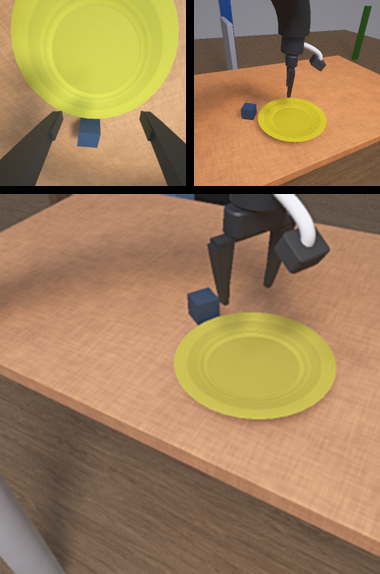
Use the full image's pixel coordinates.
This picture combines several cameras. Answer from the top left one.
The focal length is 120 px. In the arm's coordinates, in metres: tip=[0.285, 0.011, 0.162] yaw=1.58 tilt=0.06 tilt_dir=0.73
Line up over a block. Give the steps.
Block: pixel (89, 133)
Where the gripper would land: (98, 68)
Offset right in the image: about -0.017 m
Offset up in the image: about -0.105 m
Image right, in the arm's axes = (cos(yaw), sin(yaw)) = (cos(1.58), sin(1.58)) = (-0.009, 1.000)
Image up, in the arm's axes = (-sin(yaw), cos(yaw)) = (-1.000, -0.009)
Move = offset right * image right + offset up * image up = -0.017 * (-0.009, 1.000) + (-0.105) * (-1.000, -0.009) = (0.105, -0.016) m
Goal = tip + move = (0.285, 0.011) + (0.105, -0.016) = (0.390, -0.005) m
Length of the move = sqrt(0.105^2 + (-0.016)^2) = 0.106 m
Lined up before the move (within 0.02 m)? 0.106 >= 0.02, so no
